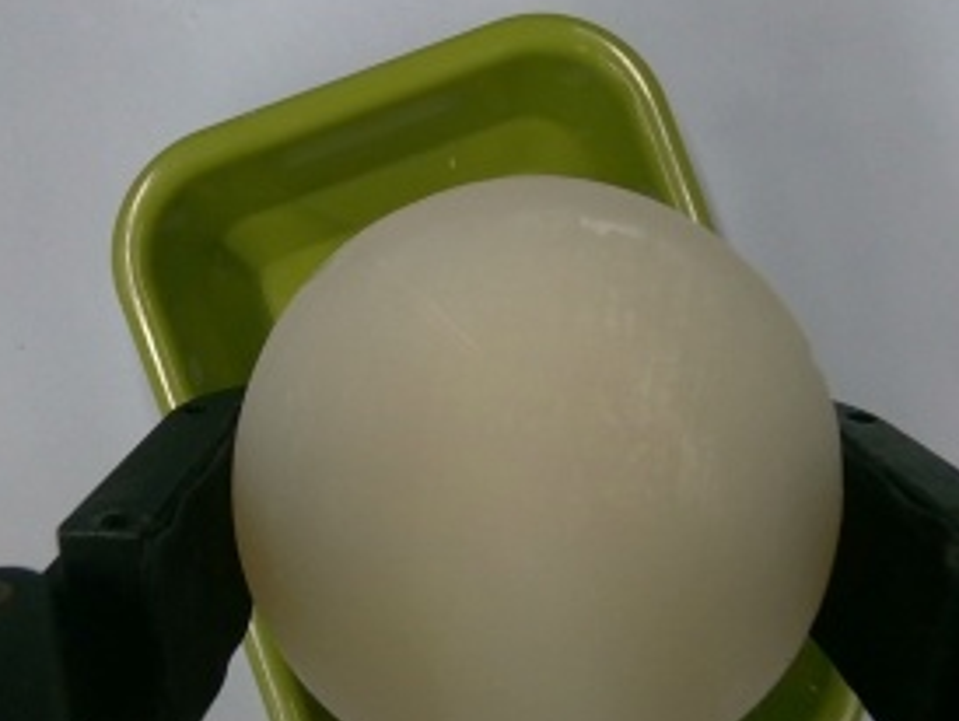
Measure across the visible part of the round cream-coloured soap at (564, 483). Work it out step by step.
Physical size ≈ 6.2 cm
Edge pixels: (236, 483), (838, 483)
Apparent size = 838 - 236 = 602 px
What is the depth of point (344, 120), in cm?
12.3
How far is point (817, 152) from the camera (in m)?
0.157
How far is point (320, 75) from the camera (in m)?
0.160
